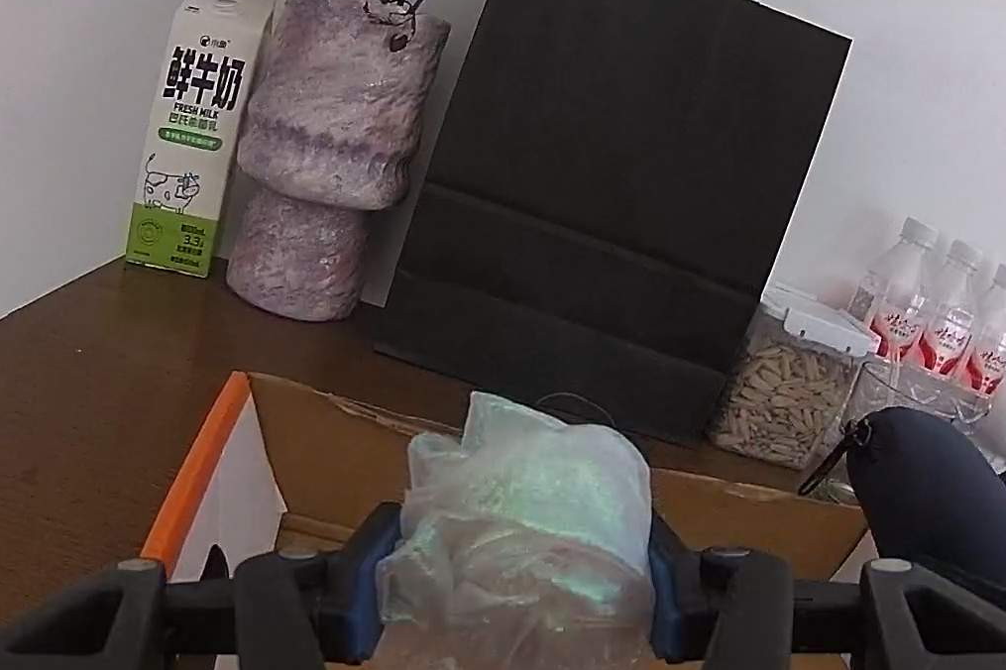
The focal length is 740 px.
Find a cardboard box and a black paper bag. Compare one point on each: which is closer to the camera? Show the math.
Cardboard box: at (287, 463), depth ~ 30.2 cm
Black paper bag: at (634, 119), depth ~ 48.9 cm
Comparison: 30.2 < 48.9
Answer: cardboard box
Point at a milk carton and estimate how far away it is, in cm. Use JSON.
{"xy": [222, 25], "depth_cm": 48.4}
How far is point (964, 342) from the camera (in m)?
0.598
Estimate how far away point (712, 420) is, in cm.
57.0
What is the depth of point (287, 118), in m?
0.475
